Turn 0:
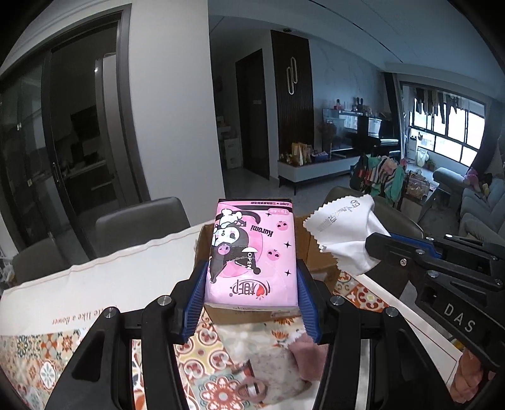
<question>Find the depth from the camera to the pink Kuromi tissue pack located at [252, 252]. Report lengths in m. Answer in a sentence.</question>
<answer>The pink Kuromi tissue pack located at [252, 252] sits about 0.11 m away.</answer>
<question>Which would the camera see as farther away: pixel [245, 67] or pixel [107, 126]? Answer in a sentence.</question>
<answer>That would be pixel [245, 67].</answer>
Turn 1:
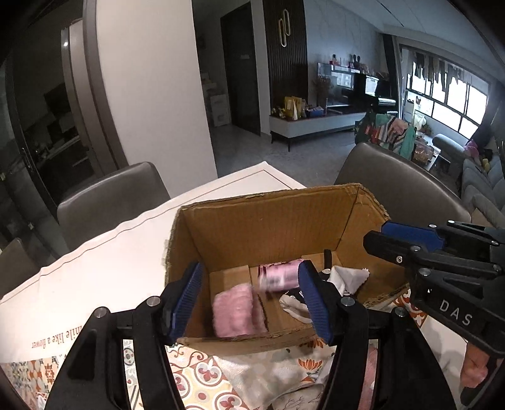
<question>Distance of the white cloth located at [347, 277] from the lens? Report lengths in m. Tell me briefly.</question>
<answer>Approximately 0.20 m.</answer>
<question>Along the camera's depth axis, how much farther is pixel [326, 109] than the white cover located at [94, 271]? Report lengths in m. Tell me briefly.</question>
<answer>1.92 m.</answer>
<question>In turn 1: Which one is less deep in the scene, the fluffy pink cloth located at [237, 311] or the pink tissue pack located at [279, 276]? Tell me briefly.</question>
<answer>The fluffy pink cloth, by the look of it.</answer>
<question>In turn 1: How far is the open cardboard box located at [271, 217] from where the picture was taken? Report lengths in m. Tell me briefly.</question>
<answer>Maybe 0.23 m.</answer>
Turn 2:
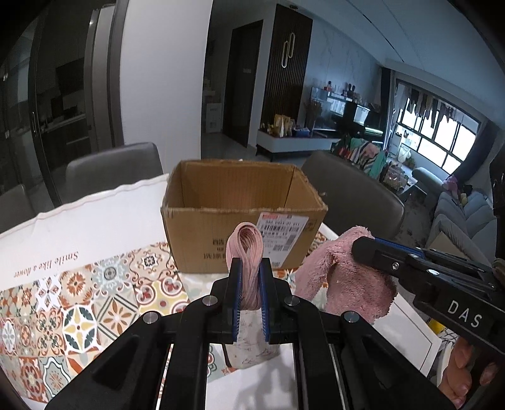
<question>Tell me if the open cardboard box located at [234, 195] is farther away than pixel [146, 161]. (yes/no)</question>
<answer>No</answer>
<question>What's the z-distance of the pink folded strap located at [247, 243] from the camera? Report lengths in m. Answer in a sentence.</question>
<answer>The camera is 0.12 m from the pink folded strap located at [247, 243].</answer>
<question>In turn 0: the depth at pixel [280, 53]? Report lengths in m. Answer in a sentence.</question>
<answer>The depth is 1.84 m.</answer>
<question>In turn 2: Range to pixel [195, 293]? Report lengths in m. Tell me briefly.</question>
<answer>0.30 m.</answer>
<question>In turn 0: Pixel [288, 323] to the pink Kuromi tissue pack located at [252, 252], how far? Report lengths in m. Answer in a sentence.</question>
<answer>My estimate is 0.30 m.</answer>
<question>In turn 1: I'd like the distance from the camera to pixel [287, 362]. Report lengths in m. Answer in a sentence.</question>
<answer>The camera is 0.20 m from pixel [287, 362].</answer>
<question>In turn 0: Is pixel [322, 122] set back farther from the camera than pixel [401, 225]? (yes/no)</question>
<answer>Yes</answer>
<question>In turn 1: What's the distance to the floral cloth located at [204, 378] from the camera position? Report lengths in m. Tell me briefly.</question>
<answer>Roughly 0.18 m from the viewpoint.</answer>
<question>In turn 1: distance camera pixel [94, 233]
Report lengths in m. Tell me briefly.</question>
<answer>Roughly 0.40 m.</answer>
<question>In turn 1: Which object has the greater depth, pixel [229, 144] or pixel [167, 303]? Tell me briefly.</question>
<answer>pixel [229, 144]</answer>
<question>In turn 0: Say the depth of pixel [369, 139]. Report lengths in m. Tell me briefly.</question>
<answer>Close to 2.92 m.</answer>
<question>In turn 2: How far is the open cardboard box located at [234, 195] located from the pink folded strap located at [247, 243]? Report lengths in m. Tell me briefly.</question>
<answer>Around 0.28 m.</answer>
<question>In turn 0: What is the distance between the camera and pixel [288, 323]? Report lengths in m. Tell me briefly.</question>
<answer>Roughly 0.33 m.</answer>
